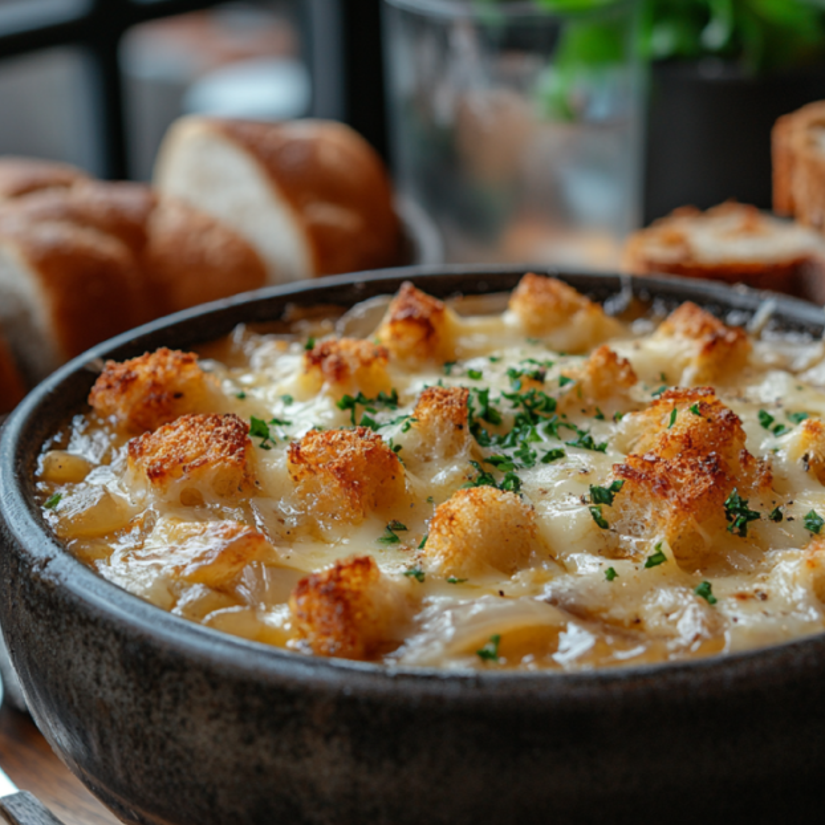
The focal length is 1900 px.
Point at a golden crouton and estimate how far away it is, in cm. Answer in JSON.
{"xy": [682, 500], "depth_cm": 29.5}
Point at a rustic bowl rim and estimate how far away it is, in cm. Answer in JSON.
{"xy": [533, 689], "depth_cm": 25.6}
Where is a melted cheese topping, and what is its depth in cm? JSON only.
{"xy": [515, 490], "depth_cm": 30.9}
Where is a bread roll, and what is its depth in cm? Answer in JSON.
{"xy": [80, 252], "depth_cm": 48.1}
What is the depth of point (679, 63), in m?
0.593
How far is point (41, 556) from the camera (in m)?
0.279
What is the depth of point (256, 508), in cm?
30.3
